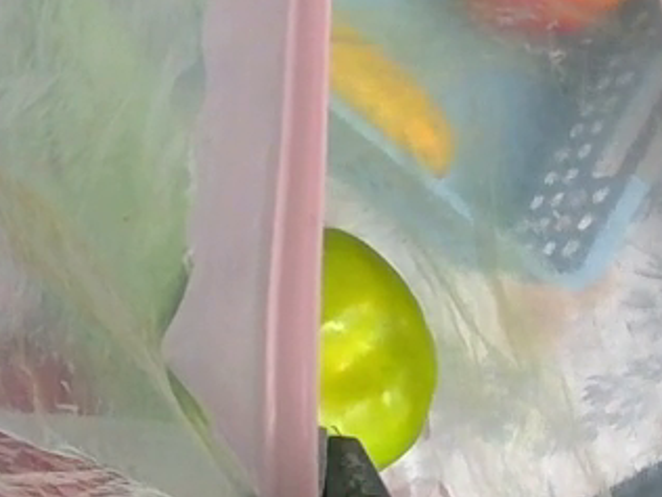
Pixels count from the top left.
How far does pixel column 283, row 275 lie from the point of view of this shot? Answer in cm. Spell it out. ten centimetres
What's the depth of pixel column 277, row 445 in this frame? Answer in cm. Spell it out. ten centimetres
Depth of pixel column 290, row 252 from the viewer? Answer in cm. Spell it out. ten centimetres
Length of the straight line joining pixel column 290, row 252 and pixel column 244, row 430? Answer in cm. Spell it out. two centimetres
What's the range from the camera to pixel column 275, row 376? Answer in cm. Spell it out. ten centimetres
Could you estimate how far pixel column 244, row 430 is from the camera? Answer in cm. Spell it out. ten centimetres
